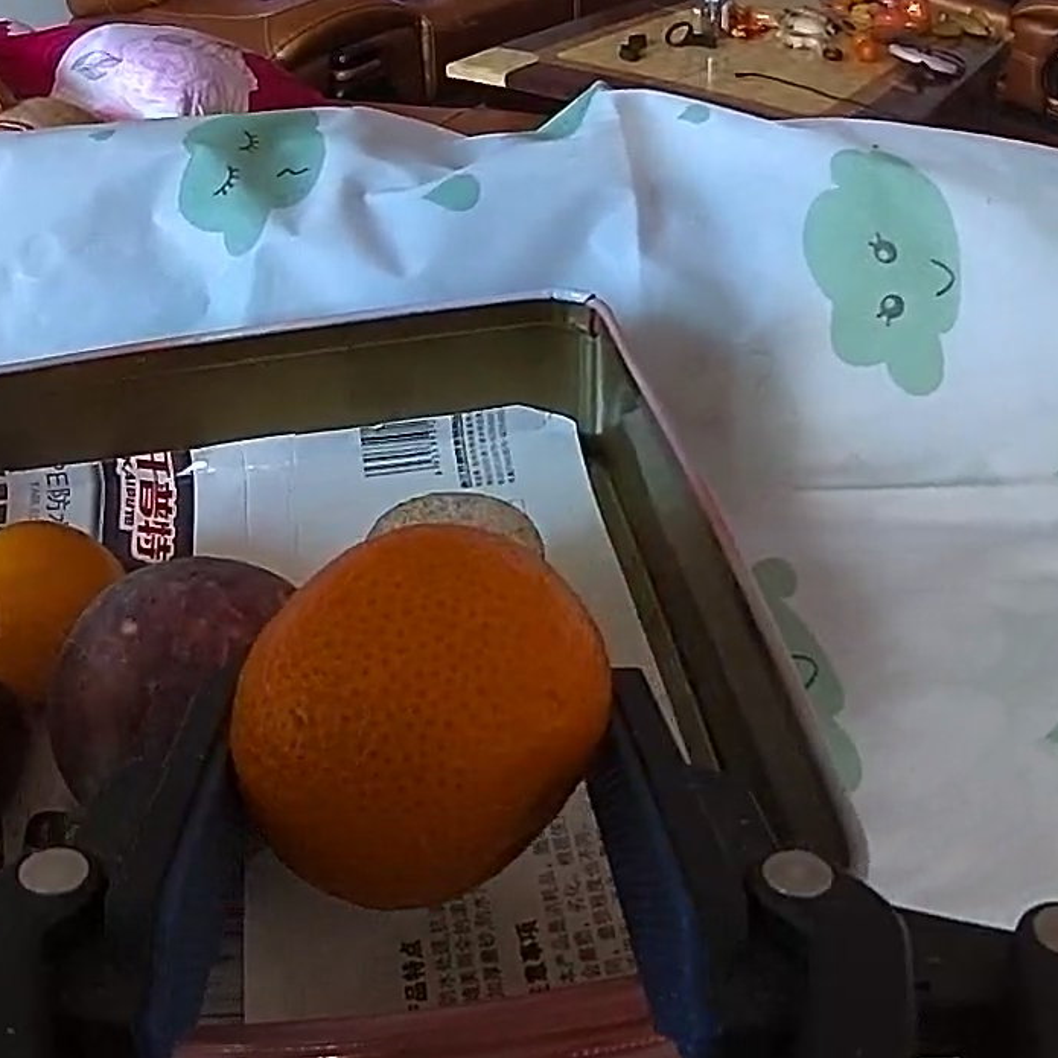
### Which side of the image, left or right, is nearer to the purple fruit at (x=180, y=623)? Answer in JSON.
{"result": "left"}

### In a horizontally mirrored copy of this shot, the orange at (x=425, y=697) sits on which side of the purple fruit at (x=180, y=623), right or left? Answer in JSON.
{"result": "left"}

